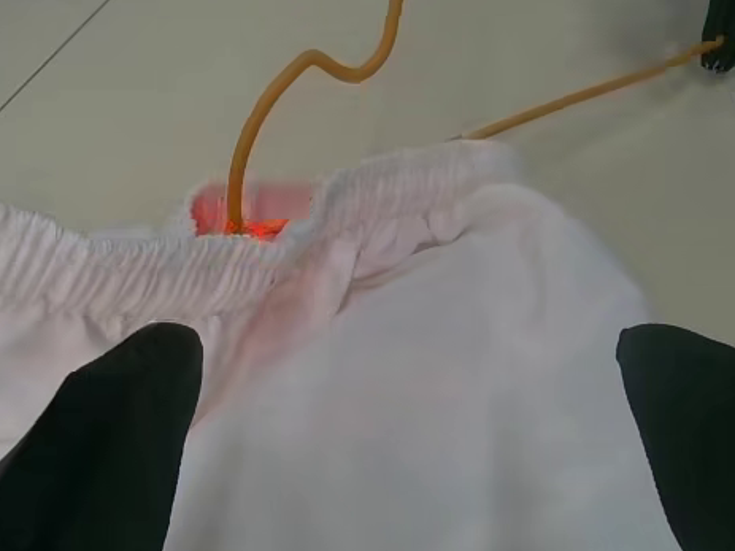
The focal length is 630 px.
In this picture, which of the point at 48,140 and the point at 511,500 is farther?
the point at 48,140

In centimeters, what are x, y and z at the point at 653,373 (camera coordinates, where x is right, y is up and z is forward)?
(4.2, -1.5, 9.2)

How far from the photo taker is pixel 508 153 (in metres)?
0.27

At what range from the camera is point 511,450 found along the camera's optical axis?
187 millimetres

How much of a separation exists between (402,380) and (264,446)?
0.159 ft

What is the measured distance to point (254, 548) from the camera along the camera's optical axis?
171 millimetres

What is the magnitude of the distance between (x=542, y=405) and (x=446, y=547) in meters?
0.05

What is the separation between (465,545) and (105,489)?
13.2 centimetres

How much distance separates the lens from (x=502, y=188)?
0.819 feet

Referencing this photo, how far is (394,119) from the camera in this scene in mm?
302

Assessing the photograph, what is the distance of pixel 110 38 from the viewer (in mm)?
388

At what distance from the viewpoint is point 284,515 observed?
0.580 feet

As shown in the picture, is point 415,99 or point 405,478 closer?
point 405,478

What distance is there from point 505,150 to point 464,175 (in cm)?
2.8

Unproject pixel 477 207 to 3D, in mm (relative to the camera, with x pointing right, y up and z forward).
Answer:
(42, 26, 245)

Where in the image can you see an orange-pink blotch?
[265,227]

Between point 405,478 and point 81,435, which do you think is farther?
point 405,478

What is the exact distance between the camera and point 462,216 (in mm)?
243
